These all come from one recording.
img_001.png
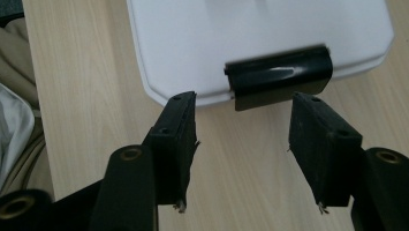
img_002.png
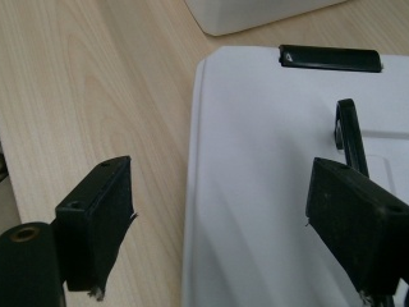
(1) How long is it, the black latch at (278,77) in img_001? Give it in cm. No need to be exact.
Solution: End to end, the black latch at (278,77) in img_001 spans about 7 centimetres.
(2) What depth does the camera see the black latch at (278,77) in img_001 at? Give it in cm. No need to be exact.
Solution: In camera coordinates, the black latch at (278,77) in img_001 has a depth of 16 centimetres.
